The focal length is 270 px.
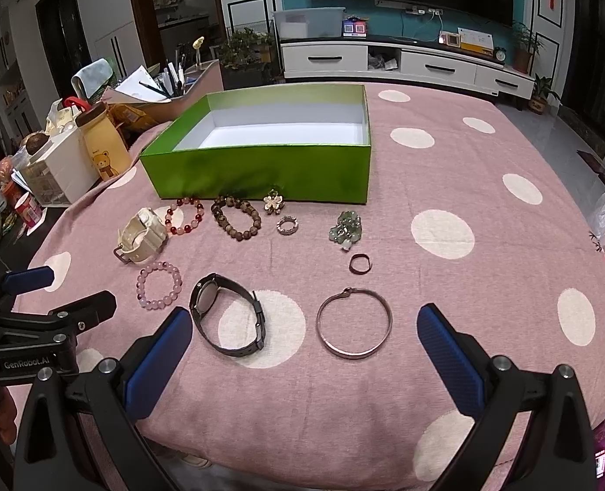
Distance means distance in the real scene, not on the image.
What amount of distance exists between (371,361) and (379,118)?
40.7 centimetres

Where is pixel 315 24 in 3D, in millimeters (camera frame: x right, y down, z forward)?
(82, -1509, 1380)

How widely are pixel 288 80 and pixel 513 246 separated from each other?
1984 mm

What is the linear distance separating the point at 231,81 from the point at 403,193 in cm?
179.4

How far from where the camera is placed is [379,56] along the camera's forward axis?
1541mm

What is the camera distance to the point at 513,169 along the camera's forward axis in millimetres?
319

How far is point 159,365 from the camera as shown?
7.8cm

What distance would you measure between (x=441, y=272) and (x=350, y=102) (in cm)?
30.6

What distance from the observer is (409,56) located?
4.674 ft

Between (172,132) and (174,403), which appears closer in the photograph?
(174,403)

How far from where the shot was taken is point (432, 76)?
1494 millimetres

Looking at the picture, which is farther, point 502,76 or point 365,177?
point 502,76

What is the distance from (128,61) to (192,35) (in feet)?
4.008

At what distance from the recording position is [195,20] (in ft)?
8.149

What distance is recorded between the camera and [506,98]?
153.7cm

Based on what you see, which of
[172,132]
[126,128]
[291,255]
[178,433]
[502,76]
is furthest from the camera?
[502,76]

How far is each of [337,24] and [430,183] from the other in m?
1.771

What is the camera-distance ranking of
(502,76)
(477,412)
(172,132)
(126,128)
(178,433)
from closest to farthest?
(477,412) → (178,433) → (172,132) → (126,128) → (502,76)

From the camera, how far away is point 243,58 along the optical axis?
65.27 inches

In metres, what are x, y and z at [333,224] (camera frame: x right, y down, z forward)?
(0.032, -0.022, 0.278)

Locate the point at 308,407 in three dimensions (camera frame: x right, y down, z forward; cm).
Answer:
(0.4, 11.7, 16.8)

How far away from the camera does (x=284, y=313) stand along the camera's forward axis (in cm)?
22.0

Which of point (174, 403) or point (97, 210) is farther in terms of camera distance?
point (97, 210)
